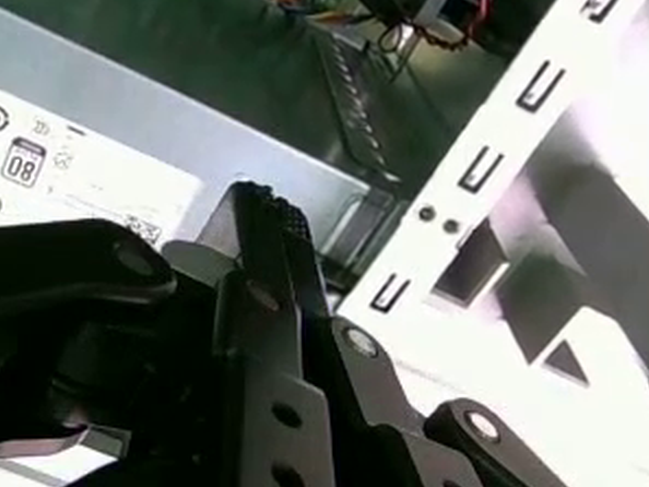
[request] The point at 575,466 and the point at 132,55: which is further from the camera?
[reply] The point at 575,466 is further.
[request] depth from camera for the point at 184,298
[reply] The depth is 12.0 centimeters.
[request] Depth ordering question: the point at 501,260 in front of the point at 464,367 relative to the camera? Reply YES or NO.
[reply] YES.
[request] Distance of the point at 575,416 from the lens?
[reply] 47.7 centimeters, roughly.
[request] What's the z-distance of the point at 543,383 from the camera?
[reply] It's about 46.4 centimeters away.
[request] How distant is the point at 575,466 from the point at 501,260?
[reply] Roughly 18.1 centimeters.
